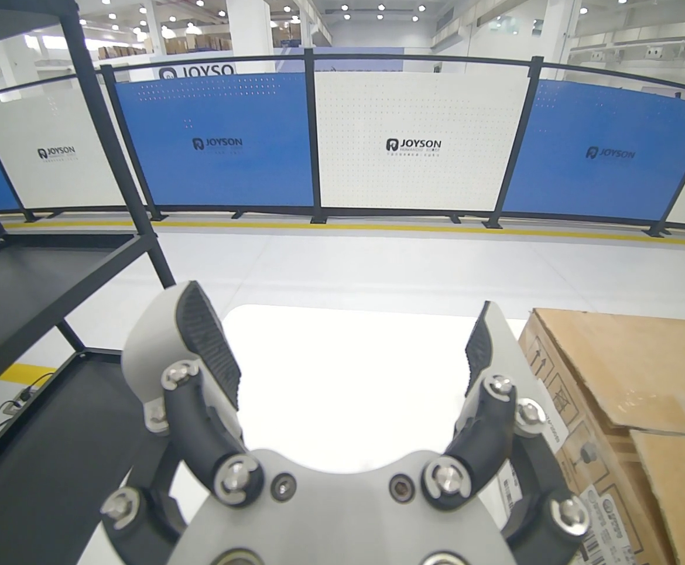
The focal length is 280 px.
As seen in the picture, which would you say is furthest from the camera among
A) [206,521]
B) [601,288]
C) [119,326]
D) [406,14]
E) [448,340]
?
[406,14]

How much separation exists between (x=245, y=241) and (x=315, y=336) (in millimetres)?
1852

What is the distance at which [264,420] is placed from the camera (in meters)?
0.323

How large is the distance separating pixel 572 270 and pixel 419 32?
17.339ft

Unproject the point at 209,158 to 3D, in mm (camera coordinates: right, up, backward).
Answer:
(-1022, 954, -2145)

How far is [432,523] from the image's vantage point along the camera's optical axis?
0.170ft

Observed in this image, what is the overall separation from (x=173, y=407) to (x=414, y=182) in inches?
92.98

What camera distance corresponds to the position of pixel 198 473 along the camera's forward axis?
6.4 centimetres

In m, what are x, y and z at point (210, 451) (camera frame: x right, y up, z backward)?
(-0.032, -0.041, -0.065)

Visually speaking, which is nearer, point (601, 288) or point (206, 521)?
point (206, 521)

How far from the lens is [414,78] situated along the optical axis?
5.946 feet

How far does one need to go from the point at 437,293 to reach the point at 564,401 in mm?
1479

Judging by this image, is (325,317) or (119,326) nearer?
(325,317)

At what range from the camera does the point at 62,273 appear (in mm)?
399

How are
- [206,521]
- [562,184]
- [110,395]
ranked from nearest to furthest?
1. [206,521]
2. [110,395]
3. [562,184]

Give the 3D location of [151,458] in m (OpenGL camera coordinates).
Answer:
(-0.051, -0.047, -0.070)

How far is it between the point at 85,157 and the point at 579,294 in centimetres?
354.1

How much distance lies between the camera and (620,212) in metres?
2.131

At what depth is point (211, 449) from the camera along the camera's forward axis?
2.58 inches

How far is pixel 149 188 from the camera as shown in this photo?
2.278m

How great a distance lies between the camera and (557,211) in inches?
87.08

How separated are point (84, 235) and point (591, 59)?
18.031ft

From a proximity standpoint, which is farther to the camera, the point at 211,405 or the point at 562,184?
the point at 562,184
